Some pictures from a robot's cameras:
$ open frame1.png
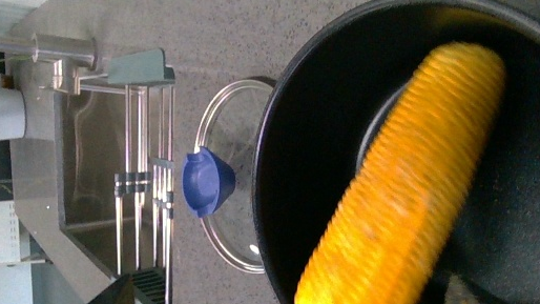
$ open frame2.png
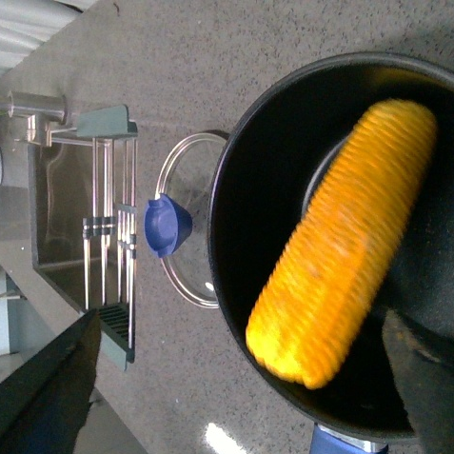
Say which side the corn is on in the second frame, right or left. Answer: right
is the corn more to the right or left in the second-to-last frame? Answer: right
